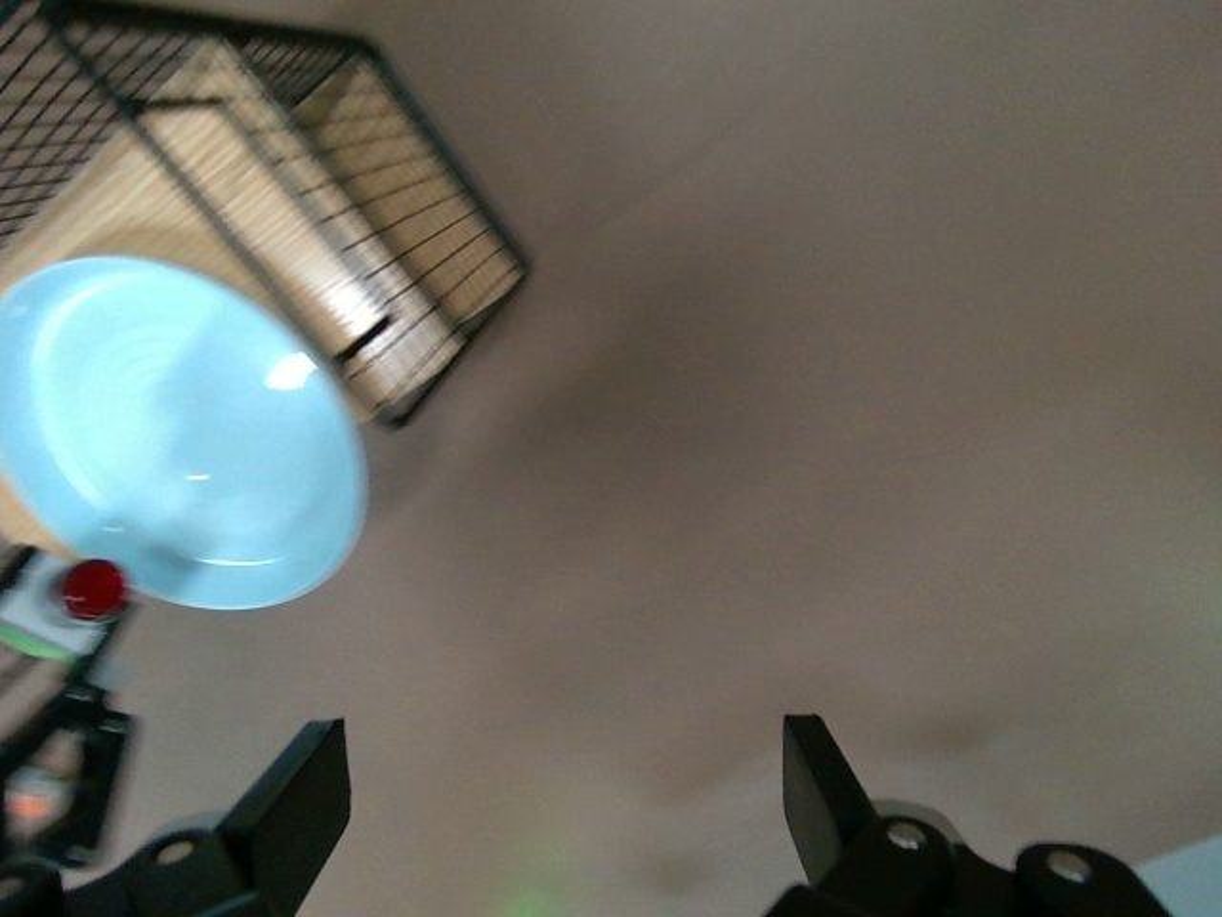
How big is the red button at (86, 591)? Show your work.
Actual size ≈ 3.0 cm
Opposite edges: (60, 591), (125, 591)
Apparent size = 125 - 60 = 65 px
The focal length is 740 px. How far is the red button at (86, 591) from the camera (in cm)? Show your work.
Distance = focal length × actual size / apparent size = 740 × 3.0 / 65 = 34.2 cm
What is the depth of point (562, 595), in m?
0.593
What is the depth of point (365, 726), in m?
0.678
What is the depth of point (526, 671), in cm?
63.0
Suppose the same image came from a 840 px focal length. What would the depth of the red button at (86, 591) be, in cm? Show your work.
Distance = focal length × actual size / apparent size = 840 × 3.0 / 65 = 38.8 cm
